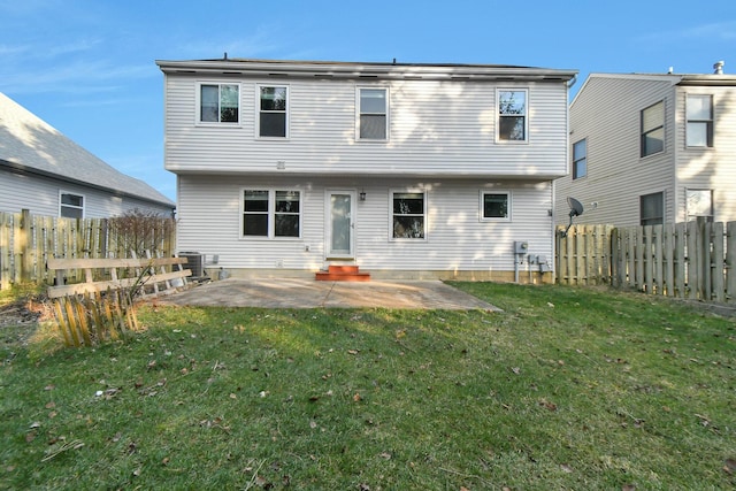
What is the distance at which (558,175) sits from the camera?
32.3ft

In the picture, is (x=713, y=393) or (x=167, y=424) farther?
(x=713, y=393)

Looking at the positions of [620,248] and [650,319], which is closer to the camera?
[650,319]

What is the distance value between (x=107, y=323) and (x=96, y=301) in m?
0.32

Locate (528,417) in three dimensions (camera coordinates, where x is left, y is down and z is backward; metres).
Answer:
(-1.23, 1.33, -2.64)

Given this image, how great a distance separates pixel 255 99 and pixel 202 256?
4695 mm

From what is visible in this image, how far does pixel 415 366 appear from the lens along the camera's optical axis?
3506 millimetres

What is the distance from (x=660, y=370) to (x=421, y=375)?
255cm

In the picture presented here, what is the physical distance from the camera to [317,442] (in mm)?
2264

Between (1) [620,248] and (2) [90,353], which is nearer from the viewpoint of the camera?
(2) [90,353]

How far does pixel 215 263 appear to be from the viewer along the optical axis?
32.8 feet

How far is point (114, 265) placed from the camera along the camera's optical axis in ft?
18.9

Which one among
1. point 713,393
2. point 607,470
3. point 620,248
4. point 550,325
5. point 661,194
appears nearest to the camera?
point 607,470

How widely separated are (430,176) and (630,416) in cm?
802

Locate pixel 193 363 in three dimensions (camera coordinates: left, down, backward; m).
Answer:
(1.73, 1.18, -3.41)

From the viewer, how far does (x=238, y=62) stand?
9.54 m

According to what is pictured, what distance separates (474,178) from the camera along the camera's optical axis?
1018 centimetres

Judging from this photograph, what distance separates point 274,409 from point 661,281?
29.3 ft

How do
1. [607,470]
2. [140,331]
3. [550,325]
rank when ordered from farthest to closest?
[550,325]
[140,331]
[607,470]

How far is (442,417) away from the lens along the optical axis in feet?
8.53

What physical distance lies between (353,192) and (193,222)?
15.7 feet

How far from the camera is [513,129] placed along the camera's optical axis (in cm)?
999

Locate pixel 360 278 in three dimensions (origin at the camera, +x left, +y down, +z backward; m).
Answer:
(0.22, 0.96, -9.90)
